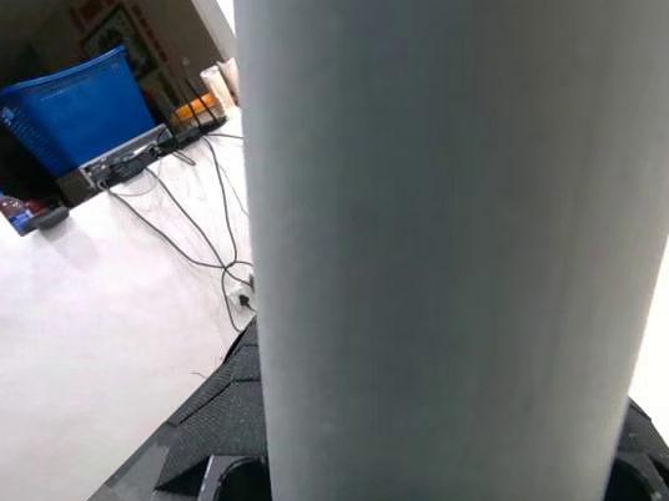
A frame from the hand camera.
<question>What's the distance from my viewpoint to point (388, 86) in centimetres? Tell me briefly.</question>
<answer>Looking through the camera, point (388, 86) is about 4.0 cm away.</answer>
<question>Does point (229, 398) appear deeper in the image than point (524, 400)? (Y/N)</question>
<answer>Y</answer>
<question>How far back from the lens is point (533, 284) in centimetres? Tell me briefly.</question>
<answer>The picture puts point (533, 284) at a depth of 4.5 cm.</answer>
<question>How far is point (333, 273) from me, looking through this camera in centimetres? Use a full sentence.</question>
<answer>Relative to the camera, point (333, 273) sits at a depth of 4.7 cm.</answer>
